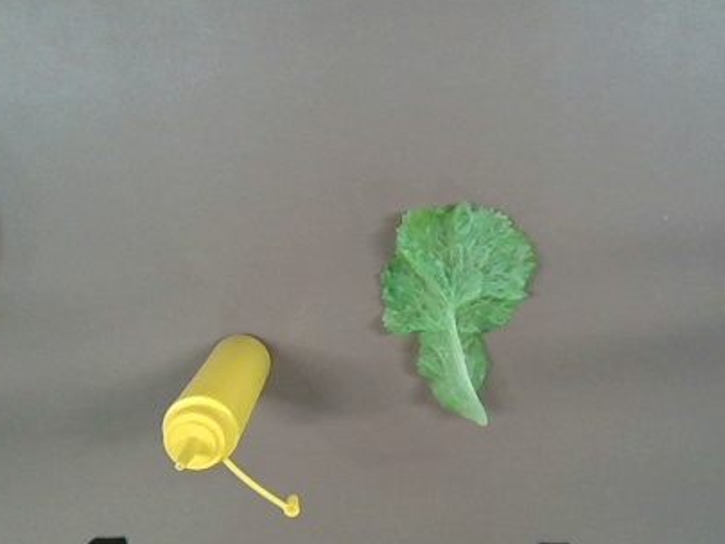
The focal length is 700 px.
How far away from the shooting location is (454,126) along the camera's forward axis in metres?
0.519

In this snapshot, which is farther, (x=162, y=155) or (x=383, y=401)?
(x=383, y=401)

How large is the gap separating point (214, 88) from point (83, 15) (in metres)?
0.104

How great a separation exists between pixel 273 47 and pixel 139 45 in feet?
0.318

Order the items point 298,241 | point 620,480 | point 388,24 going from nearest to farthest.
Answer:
point 388,24
point 298,241
point 620,480

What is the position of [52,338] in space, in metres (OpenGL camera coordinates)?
(-0.250, -0.054, -0.565)

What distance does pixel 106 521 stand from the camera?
60.2cm

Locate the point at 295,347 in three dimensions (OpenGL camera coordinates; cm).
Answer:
(-5.4, -6.1, -56.1)

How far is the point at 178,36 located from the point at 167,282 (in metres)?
0.183

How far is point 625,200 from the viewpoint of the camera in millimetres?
528

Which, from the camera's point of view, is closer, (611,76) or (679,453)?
(611,76)

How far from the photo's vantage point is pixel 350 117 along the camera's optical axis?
1.705 ft

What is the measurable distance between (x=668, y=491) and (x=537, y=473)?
0.117 m

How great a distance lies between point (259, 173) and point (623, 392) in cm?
34.3

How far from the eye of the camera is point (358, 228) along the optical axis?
0.538 m

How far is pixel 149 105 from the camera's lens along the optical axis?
0.521 metres

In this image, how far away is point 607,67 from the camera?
0.507 m

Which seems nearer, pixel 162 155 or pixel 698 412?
pixel 162 155

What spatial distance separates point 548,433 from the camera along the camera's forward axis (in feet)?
1.883

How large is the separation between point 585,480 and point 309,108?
383 mm

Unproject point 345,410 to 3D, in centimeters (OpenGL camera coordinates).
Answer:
(-1.4, -11.5, -57.3)

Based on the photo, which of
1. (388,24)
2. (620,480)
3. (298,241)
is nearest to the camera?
(388,24)

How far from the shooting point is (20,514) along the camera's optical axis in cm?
60.2
